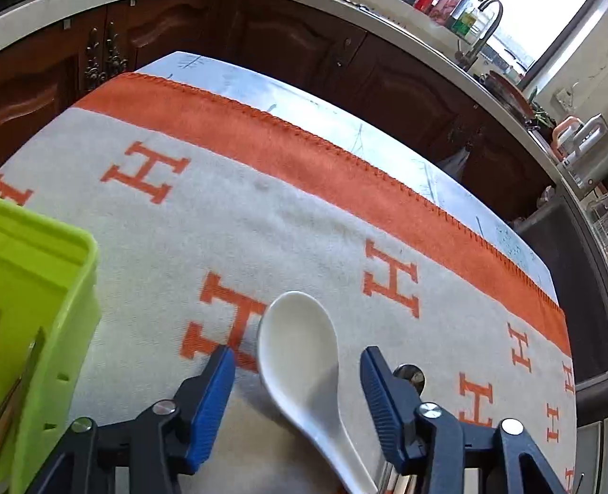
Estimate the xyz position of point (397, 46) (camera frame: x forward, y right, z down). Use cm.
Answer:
(55.6, 22.4, -49.0)

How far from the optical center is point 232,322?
13.2cm

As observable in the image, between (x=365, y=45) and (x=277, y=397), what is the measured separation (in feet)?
2.43

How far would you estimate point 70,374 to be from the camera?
77 millimetres

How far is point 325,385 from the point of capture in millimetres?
117

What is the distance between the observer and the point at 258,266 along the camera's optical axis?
6.07 inches

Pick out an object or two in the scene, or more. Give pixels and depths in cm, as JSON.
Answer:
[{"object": "white ceramic spoon", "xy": [300, 352], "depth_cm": 11.4}, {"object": "green tray", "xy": [58, 262], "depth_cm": 8.6}]

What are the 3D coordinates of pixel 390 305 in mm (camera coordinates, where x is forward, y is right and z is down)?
(176, 55, 36)

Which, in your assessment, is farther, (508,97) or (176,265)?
(508,97)

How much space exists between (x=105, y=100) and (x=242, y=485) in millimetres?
284

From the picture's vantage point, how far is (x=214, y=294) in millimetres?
136

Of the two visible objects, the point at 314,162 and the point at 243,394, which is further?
the point at 314,162

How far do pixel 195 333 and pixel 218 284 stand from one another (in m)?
0.03

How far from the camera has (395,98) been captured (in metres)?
0.67

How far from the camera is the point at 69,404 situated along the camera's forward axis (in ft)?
0.25

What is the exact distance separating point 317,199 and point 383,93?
62.3cm

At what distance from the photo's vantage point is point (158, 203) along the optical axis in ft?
0.49

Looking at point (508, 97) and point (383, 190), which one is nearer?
point (383, 190)
